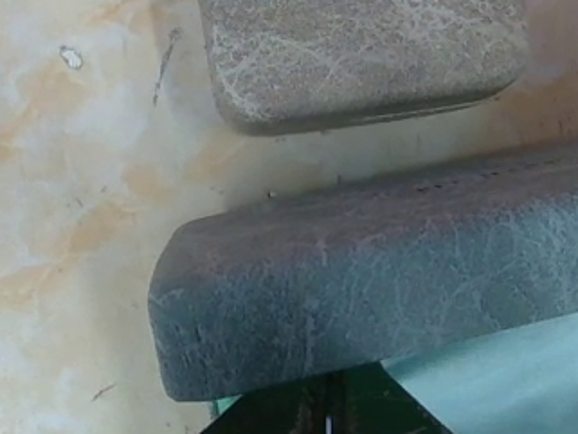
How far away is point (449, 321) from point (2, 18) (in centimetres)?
12.7

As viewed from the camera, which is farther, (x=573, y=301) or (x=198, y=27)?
(x=198, y=27)

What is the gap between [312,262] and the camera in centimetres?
10.8

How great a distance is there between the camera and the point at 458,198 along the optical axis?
12.2cm

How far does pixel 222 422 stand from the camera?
0.296ft

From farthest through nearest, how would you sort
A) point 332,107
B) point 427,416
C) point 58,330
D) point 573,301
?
point 58,330 → point 332,107 → point 573,301 → point 427,416

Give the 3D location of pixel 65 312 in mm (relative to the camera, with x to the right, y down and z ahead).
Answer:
(-53, 23, 171)

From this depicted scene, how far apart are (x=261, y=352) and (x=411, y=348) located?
2.3 cm

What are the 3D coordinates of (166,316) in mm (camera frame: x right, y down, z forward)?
(-18, 15, 107)

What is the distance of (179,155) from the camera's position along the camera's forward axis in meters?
0.172

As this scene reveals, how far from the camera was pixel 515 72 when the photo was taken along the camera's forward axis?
0.471 ft

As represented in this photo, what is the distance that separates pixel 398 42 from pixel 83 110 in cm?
7.8

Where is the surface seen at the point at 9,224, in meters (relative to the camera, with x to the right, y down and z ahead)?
(-0.066, 0.002, 0.170)

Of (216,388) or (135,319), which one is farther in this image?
(135,319)

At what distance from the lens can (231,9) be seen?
0.139 m

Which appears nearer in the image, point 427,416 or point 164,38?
point 427,416

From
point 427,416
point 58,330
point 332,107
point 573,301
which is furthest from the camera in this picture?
point 58,330

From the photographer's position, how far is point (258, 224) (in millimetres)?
142

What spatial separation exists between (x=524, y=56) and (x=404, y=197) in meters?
0.039

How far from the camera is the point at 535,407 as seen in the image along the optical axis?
0.166m

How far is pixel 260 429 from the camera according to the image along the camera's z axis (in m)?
0.087
